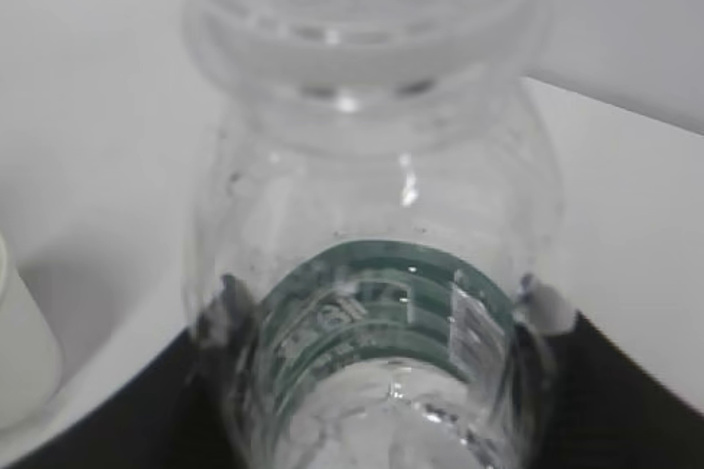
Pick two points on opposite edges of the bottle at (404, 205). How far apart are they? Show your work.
Real size ≈ 20.7 cm
Opposite edges: (194, 211), (561, 202)
Size in the image = √((561 - 194)² + (211 - 202)²) = 367 px
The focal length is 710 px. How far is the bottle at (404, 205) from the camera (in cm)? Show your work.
Distance = focal length · real size / size in the image = 710 · 20.7 / 367 = 40.0 cm
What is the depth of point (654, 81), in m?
0.437
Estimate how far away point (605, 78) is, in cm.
45.3
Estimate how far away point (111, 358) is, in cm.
34.9
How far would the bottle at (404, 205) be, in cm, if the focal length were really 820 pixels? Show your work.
Distance = focal length · real size / size in the image = 820 · 20.7 / 367 = 46.3 cm
